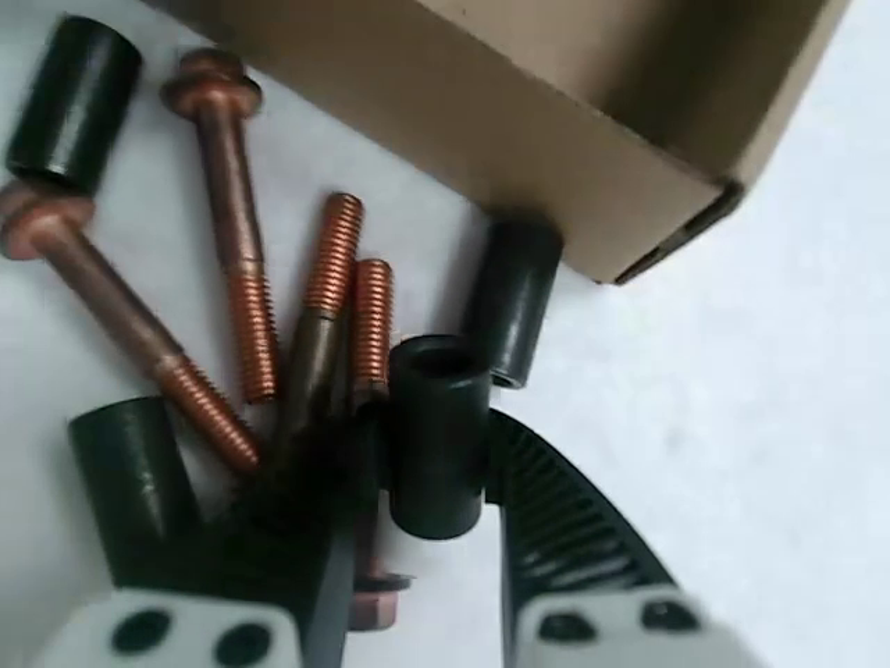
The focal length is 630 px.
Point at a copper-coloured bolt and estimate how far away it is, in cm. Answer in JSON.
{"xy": [316, 337], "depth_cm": 13.3}
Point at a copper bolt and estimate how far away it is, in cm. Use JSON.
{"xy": [212, 91], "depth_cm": 13.5}
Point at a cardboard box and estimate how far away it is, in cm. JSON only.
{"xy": [650, 77], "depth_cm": 16.0}
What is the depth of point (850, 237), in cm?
16.2
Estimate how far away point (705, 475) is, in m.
0.148
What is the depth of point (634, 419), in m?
0.148
